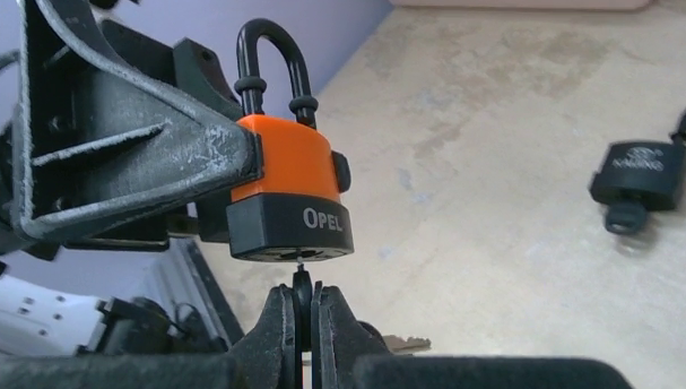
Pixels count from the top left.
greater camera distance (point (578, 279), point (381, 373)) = point (578, 279)
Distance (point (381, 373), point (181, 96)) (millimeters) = 133
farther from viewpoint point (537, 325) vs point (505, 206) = point (505, 206)
